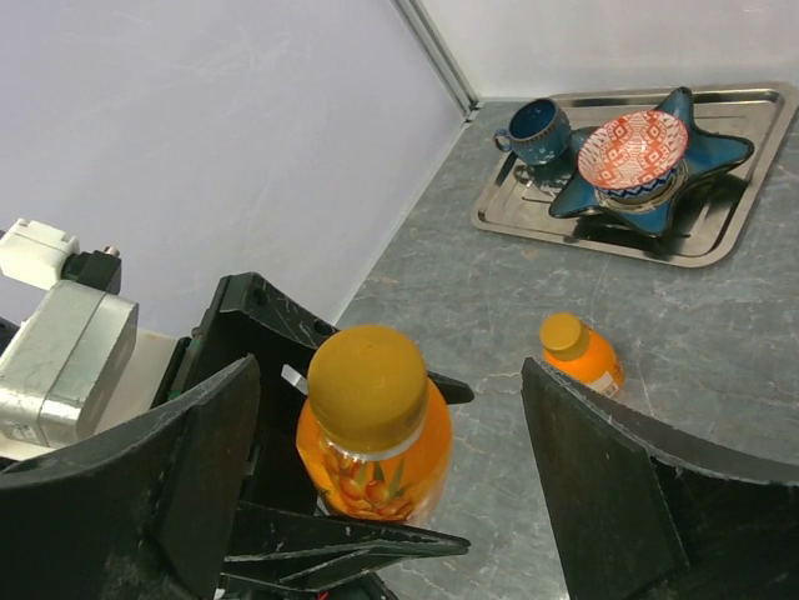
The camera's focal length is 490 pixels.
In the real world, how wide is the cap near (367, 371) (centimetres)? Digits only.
3.9
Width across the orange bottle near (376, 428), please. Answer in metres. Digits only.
0.060
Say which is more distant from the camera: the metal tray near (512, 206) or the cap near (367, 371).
metal tray
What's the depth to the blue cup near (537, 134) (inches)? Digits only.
26.3
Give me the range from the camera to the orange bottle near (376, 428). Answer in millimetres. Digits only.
154
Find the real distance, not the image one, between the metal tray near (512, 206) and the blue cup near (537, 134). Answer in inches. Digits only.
4.1
